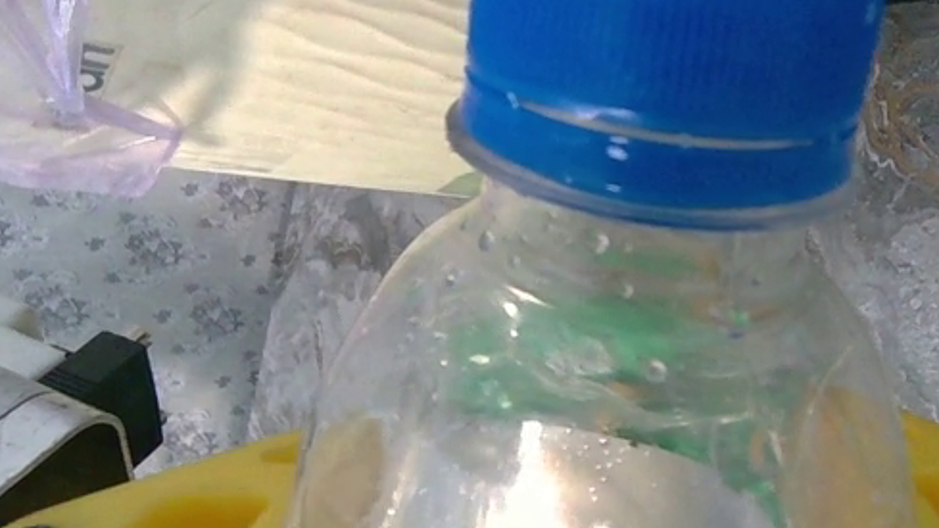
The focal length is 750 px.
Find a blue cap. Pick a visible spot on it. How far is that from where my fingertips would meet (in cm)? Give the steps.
Where the fingertips would meet: at (577, 442), depth ≈ 9.3 cm
Blue cap: at (671, 47), depth ≈ 6.1 cm
Ahead = object depth − fingertip depth = 6.1 − 9.3 = -3.2 cm
Right of the fingertips ≈ 0.7 cm
Down from the fingertips ≈ -4.4 cm
Total distance = √(ahead² + right² + down²) = √((-3.2)² + 0.7² + (-4.4)²) = 5.5 cm
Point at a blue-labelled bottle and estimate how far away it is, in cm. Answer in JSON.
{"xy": [607, 402], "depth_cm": 6.5}
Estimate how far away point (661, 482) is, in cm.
6.2
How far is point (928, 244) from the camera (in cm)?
26.2
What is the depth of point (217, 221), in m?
0.700
